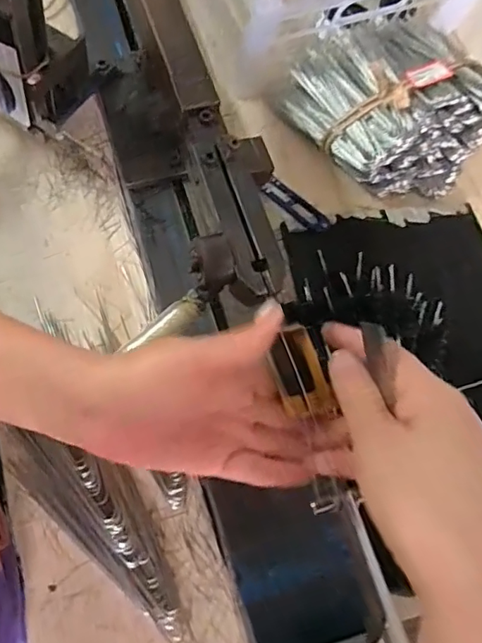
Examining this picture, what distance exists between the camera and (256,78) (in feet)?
1.722

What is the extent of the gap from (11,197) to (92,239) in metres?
0.094

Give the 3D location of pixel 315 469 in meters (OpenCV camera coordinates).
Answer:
(0.035, 0.083, 0.314)

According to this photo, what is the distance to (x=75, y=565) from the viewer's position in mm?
394

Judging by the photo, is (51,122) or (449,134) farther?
(449,134)

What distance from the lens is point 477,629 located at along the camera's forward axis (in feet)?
0.700

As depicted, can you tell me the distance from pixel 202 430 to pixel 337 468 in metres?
0.081

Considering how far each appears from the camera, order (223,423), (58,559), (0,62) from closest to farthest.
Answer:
(223,423) → (0,62) → (58,559)

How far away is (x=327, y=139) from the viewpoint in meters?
0.514

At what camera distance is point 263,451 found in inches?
12.14

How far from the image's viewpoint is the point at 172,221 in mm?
448

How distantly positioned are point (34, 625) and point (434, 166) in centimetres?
53.5

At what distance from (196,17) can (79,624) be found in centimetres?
61.0

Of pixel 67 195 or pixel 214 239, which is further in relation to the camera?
pixel 67 195

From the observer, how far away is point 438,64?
0.492 metres

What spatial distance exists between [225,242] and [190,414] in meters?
0.109

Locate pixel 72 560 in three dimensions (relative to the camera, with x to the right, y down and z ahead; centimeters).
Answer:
(-14.1, 18.9, 39.5)

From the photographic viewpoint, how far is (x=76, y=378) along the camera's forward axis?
0.265 meters

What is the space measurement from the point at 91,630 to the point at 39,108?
428mm

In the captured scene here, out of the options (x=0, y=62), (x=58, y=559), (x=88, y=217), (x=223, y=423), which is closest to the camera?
(x=223, y=423)

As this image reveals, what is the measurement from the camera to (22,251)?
1.452ft

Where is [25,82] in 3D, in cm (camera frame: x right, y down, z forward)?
(-17.7, -19.4, 35.6)

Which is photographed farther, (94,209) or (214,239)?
(94,209)
